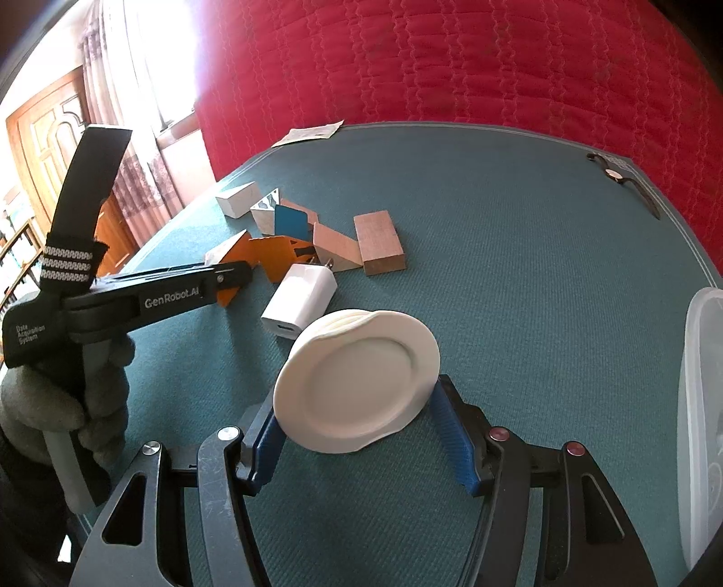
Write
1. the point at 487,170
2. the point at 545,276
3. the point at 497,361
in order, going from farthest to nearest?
the point at 487,170 → the point at 545,276 → the point at 497,361

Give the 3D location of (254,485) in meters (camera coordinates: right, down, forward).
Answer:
(-0.029, 0.048, 0.060)

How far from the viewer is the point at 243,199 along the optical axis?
0.951 ft

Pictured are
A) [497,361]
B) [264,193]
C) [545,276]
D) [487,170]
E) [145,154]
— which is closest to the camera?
[497,361]

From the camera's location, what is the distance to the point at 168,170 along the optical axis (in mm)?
1443

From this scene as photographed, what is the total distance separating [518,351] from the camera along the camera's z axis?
130mm

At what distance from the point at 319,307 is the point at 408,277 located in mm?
62

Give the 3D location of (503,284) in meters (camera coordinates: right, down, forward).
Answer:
(0.090, -0.014, 0.162)

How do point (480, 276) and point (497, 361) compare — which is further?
point (480, 276)

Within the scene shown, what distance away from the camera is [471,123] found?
44.4cm

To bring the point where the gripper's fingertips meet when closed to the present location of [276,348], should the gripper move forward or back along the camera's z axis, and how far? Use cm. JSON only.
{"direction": "forward", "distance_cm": 3.1}

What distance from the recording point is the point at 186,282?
0.376 ft

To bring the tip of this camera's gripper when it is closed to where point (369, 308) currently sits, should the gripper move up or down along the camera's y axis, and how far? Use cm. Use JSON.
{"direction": "up", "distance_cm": 3.5}

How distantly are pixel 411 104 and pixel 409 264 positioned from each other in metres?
0.486

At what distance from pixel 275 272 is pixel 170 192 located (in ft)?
6.617

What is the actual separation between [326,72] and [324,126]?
0.141 metres

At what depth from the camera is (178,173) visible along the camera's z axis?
1.438 metres

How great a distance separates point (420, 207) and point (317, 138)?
0.381 m

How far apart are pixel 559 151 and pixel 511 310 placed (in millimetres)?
375

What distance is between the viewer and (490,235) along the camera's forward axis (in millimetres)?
196

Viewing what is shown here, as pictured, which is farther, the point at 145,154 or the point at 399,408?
the point at 145,154

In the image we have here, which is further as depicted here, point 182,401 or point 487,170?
point 487,170

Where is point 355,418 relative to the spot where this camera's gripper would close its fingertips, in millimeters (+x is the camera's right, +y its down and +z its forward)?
(-4, 6, -29)

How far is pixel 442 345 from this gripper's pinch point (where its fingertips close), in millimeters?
46

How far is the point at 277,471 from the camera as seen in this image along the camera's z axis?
0.362ft

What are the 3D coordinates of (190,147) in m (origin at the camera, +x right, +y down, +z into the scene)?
(-1.055, -0.973, 1.264)

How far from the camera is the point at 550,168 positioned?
270 millimetres
